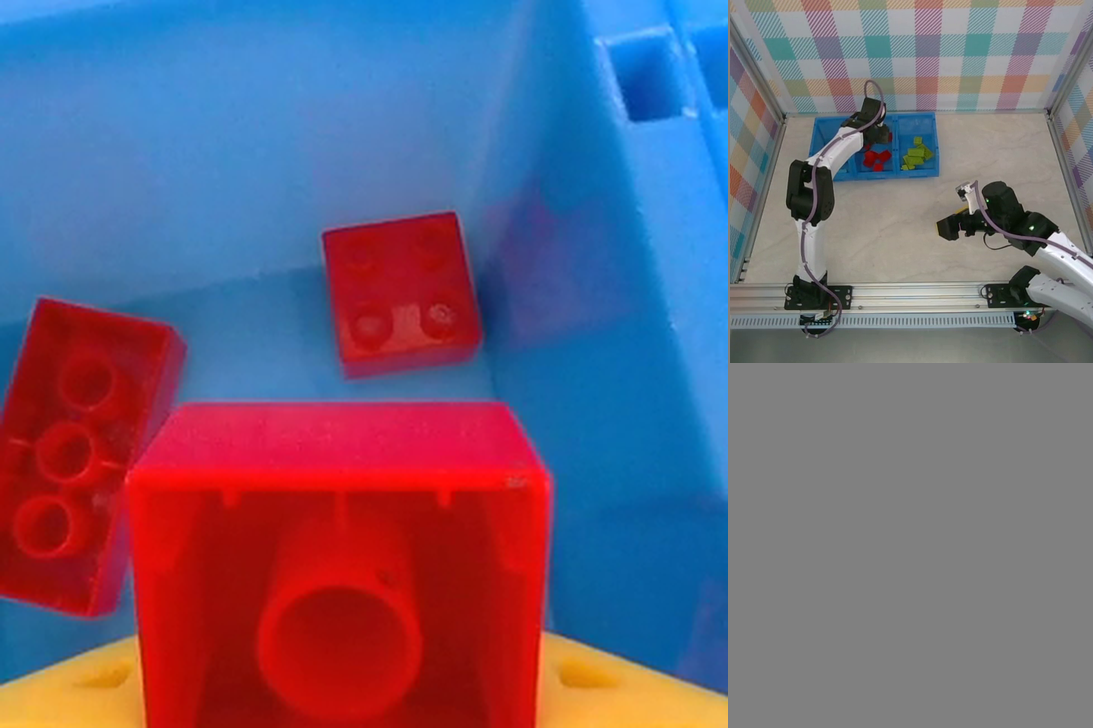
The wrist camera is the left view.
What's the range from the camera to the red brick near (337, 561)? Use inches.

2.5 in

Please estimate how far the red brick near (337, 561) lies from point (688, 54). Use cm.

8.4 cm

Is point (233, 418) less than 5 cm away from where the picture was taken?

Nope

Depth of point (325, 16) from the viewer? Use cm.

12.4 cm

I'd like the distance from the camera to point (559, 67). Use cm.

12.6 cm

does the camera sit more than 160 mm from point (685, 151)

Nope

